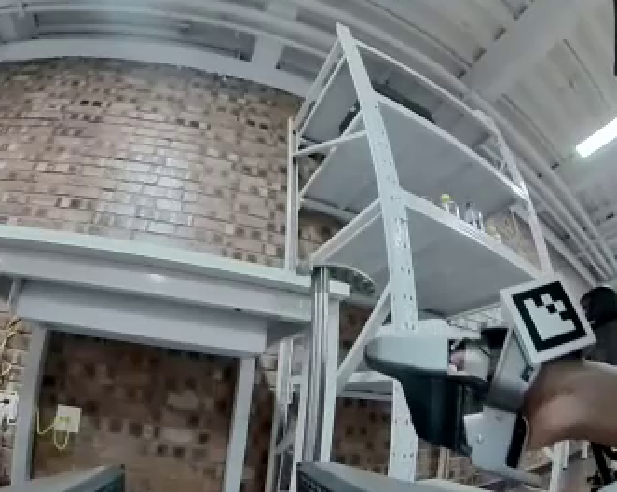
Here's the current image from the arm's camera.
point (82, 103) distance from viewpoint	1198 mm
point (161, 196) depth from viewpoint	1128 mm
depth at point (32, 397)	498 mm
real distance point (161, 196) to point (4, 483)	1305 mm
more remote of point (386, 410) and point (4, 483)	Point (386, 410)
